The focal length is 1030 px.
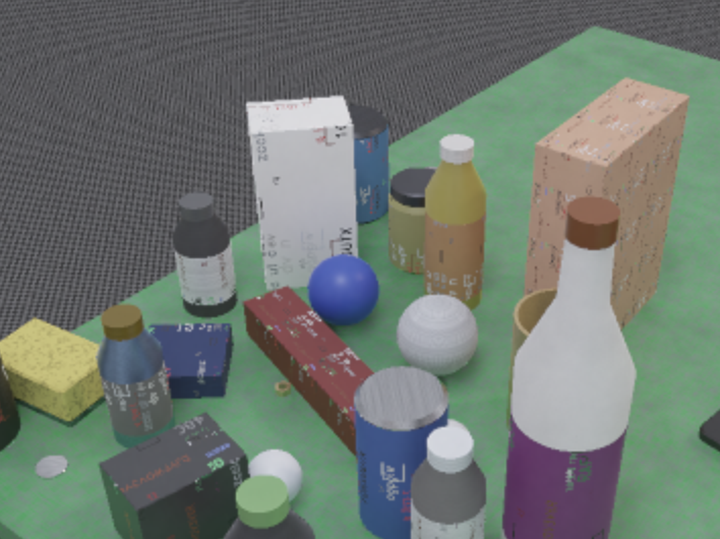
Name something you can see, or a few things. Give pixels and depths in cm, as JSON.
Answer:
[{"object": "can", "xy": [393, 444], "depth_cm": 70.1}, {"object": "sponge", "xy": [53, 373], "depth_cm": 87.7}, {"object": "box", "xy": [196, 358], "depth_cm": 90.9}, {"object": "ball", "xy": [342, 289], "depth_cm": 94.0}]

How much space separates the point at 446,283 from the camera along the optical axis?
974 millimetres

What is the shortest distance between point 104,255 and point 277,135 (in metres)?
1.844

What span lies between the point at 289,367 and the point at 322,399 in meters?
0.057

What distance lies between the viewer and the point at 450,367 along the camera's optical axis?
2.911ft

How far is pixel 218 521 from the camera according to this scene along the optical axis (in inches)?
30.04

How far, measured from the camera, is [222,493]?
75.2cm

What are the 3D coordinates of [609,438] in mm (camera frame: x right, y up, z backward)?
(154, -105, -626)

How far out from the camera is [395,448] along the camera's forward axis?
703mm

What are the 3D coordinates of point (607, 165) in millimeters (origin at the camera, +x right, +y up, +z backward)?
(191, 81, -790)

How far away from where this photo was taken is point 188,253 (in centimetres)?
96.0

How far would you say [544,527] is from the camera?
67.0 cm

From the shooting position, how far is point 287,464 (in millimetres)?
781
